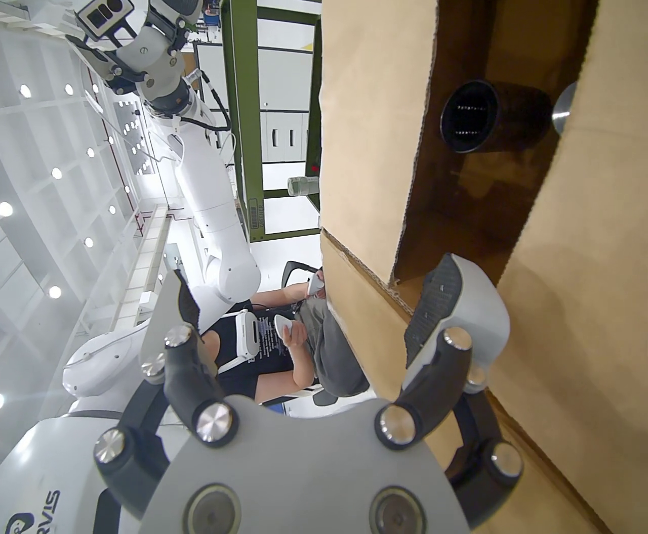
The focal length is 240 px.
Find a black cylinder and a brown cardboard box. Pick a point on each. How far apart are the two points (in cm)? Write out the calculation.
Black cylinder: at (498, 114), depth ≈ 15.3 cm
Brown cardboard box: at (401, 201), depth ≈ 14.0 cm
Offset in the image plane ≈ 9.8 cm
Depth offset = 15.3 − 14.0 = 1.3 cm
Straight-line distance = √(offset in the image plane² + depth offset²) = √(9.8² + 1.3²) = 9.9 cm
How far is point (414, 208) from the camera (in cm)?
28.8
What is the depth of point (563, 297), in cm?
7.5
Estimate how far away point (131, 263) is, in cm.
552.5
